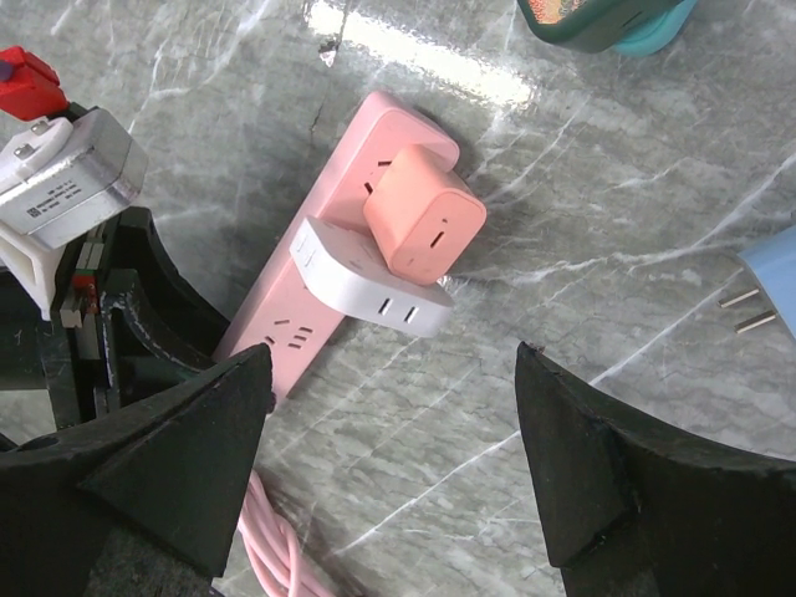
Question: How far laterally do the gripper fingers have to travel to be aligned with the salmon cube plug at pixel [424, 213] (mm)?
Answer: Right 11 mm.

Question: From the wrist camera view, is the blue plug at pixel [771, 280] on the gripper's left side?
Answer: No.

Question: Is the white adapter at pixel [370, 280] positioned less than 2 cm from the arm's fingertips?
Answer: No.

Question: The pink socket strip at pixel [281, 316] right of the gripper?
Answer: No.

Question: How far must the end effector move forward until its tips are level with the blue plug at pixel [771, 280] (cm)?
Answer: 4.1 cm.

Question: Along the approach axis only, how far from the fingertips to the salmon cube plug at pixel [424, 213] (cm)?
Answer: 6.3 cm.

